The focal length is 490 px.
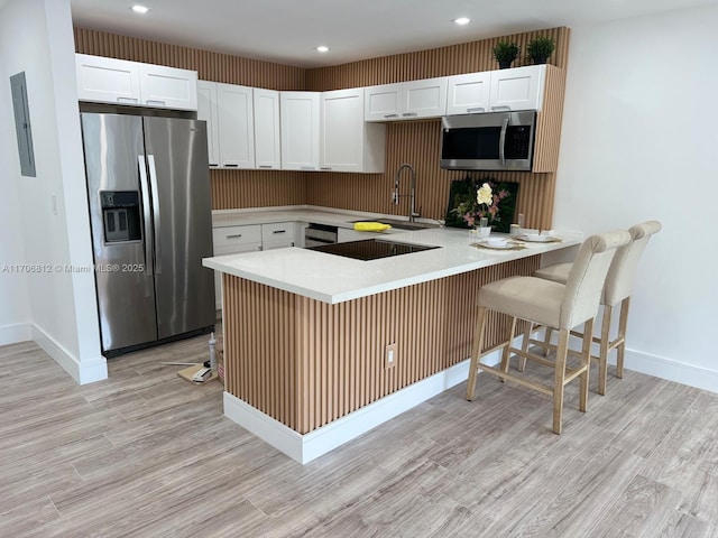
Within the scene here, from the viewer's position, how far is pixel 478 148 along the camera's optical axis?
3709 millimetres

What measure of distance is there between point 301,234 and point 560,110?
2.64m

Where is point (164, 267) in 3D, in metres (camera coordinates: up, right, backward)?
(0.01, -1.49, -3.78)

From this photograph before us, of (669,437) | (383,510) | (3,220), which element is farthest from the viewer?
(3,220)

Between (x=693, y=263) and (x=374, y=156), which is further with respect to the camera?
(x=374, y=156)

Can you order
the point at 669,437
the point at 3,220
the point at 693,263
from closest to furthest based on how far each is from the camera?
the point at 669,437 → the point at 693,263 → the point at 3,220

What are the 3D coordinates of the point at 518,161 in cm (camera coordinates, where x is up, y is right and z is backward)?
(77, 115, -354)

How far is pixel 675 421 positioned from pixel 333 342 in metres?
2.09

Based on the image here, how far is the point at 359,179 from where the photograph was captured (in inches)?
204

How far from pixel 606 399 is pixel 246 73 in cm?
431

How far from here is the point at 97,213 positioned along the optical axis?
11.0 feet

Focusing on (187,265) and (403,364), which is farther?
(187,265)

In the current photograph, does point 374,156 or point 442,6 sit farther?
point 374,156

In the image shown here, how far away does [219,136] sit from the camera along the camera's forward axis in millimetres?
4531

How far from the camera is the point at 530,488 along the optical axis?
227 centimetres

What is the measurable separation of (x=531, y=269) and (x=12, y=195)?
4.12m

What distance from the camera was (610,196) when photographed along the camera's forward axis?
3.56m

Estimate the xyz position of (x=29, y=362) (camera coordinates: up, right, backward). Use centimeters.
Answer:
(-68, -240, -360)

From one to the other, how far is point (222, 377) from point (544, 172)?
2.73 meters

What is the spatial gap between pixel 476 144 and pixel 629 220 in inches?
48.0

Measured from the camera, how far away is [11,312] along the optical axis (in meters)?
3.99

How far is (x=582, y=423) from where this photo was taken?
112 inches

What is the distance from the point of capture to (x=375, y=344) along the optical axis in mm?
2699
